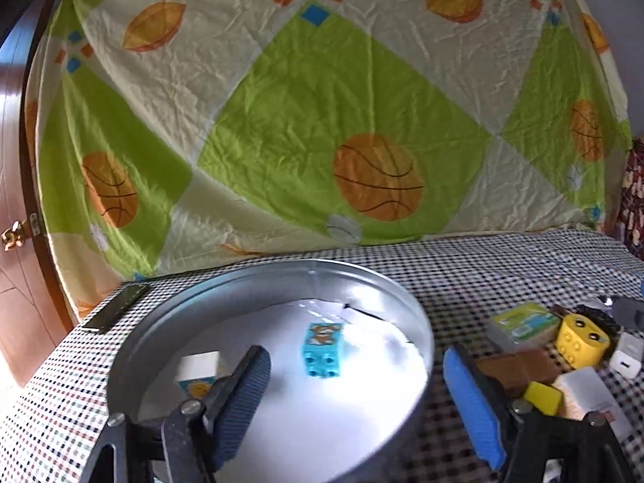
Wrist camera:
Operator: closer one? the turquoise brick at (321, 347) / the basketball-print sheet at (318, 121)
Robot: The turquoise brick
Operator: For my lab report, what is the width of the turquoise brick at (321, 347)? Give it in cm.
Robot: 3.4 cm
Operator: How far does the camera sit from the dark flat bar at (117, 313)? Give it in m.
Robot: 0.345 m
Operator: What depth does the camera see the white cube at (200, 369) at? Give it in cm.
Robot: 19.9 cm
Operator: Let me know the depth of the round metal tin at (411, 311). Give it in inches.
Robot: 9.0 in
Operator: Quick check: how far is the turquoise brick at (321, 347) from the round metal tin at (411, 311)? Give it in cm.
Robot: 7.9 cm
